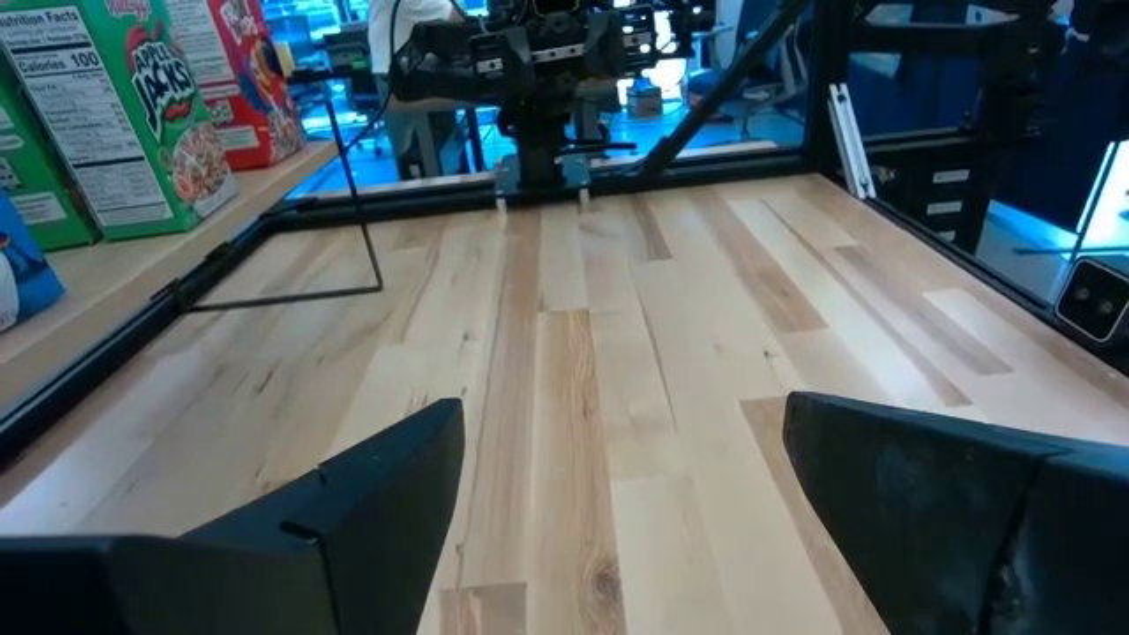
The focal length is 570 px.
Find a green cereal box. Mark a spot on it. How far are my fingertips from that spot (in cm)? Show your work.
Where the fingertips would meet: at (623, 423), depth ~ 11.0 cm
Green cereal box: at (96, 59), depth ~ 25.7 cm
Ahead = object depth - fingertip depth = 25.7 - 11.0 = 14.7 cm
Right of the fingertips ~ -22.6 cm
Down from the fingertips ~ -13.9 cm
Distance = sqrt(ahead**2 + right**2 + down**2) = sqrt(14.7**2 + (-22.6)**2 + (-13.9)**2) = 30.3 cm
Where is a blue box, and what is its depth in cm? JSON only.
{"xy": [29, 281], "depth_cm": 22.2}
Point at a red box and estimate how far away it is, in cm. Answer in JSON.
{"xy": [221, 34], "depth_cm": 37.1}
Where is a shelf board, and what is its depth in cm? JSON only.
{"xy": [112, 272], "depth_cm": 25.7}
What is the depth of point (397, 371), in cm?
43.8
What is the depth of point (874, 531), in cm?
8.1
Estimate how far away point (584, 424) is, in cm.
36.4
